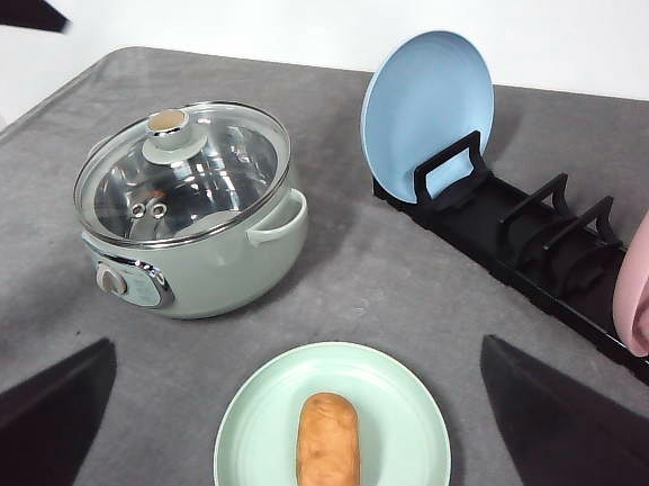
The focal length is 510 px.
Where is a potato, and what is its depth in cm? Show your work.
Position in the image: (327, 443)
Endpoints: (297, 447), (359, 447)
Span in the image = 359 − 297 = 62 px
True span ≈ 5.0 cm
Depth = focal length × true span ÷ span in the image = 510 × 5.0 ÷ 62 = 41.1 cm
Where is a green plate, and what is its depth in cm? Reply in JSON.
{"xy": [255, 437], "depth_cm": 46.6}
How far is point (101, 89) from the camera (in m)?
1.011
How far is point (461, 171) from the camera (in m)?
0.647
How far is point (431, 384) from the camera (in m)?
0.486
